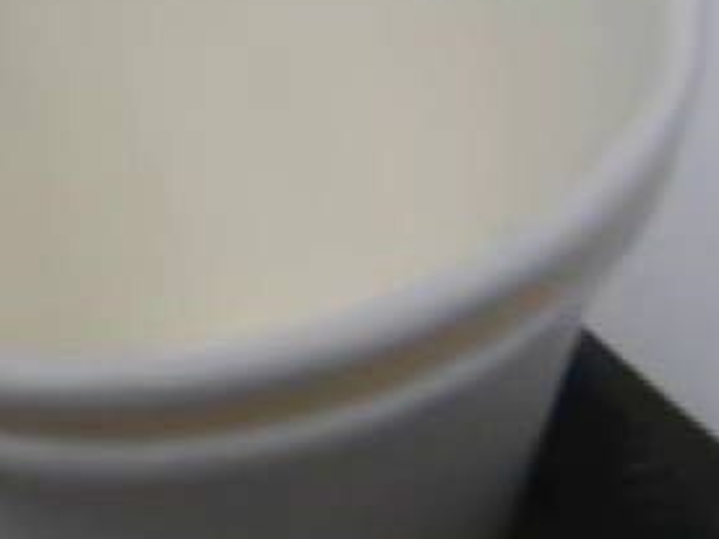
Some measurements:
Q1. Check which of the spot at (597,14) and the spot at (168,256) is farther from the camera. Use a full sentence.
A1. Ranking the spot at (597,14) and the spot at (168,256) by depth, the farther comes out as the spot at (168,256).

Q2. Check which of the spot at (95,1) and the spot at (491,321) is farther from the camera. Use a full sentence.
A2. Ranking the spot at (95,1) and the spot at (491,321) by depth, the farther comes out as the spot at (95,1).

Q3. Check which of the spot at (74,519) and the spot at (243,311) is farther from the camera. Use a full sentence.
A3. Ranking the spot at (74,519) and the spot at (243,311) by depth, the farther comes out as the spot at (243,311).

